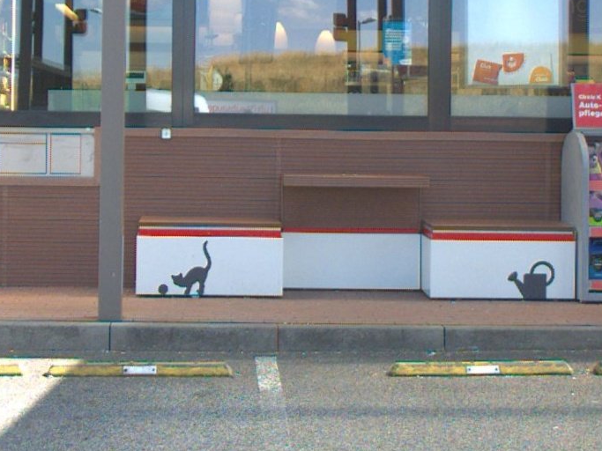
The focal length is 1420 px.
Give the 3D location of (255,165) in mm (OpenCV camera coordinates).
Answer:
(-331, -414, 10225)

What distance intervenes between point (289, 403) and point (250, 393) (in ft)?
0.67

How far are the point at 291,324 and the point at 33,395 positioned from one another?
1.85m

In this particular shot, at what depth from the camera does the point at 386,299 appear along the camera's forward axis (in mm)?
9670

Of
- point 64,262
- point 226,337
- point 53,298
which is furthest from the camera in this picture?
point 64,262

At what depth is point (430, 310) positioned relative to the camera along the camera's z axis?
30.3ft

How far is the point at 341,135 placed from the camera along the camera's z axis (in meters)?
10.2

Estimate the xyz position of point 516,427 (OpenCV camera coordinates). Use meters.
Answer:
(1.00, 0.89, 6.75)

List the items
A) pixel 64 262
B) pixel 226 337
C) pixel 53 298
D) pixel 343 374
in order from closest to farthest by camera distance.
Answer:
1. pixel 343 374
2. pixel 226 337
3. pixel 53 298
4. pixel 64 262

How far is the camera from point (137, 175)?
33.3 feet

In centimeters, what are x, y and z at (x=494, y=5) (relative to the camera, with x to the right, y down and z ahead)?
(145, -157, 1061)

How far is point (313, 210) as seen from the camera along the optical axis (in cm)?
1020

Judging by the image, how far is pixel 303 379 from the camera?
307 inches

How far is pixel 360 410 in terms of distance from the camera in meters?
7.08

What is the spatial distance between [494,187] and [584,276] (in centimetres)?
93

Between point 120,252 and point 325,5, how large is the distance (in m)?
7.94

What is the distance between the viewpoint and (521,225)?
9879mm

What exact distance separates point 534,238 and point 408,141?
113 centimetres

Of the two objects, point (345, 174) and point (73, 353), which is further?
point (345, 174)

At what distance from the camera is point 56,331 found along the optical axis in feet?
27.8

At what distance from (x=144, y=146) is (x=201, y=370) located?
273 cm

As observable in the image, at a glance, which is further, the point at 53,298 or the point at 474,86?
the point at 474,86

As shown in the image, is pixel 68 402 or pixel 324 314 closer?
pixel 68 402
